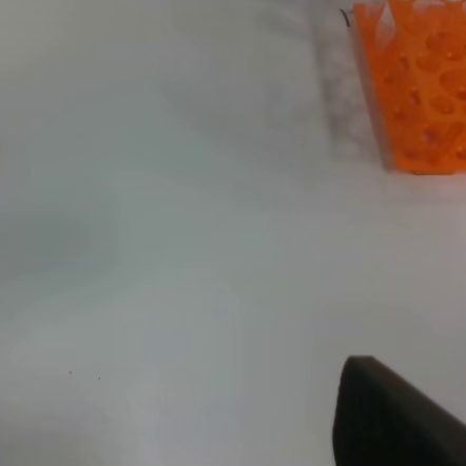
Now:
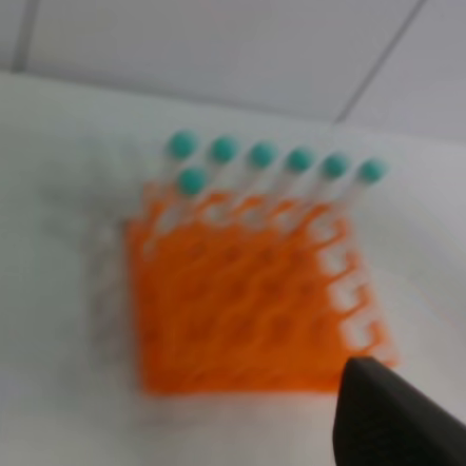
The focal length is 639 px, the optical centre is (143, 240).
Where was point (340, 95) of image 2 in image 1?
out of view
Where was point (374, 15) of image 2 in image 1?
out of view
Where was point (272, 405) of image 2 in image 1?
out of view
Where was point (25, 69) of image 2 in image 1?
out of view
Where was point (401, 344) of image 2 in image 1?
out of view
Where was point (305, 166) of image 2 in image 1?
out of view
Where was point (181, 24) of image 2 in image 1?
out of view
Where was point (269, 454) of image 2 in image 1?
out of view
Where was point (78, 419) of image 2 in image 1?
[318, 200]
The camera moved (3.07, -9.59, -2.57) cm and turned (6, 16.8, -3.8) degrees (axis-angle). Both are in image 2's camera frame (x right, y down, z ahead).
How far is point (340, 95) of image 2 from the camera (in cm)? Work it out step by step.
Match in image 1: out of view, so can't triangulate
Depth by eye ~ 79.4 cm
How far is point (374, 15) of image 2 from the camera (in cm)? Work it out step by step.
Match in image 1: out of view, so can't triangulate
Depth by eye ~ 71.1 cm
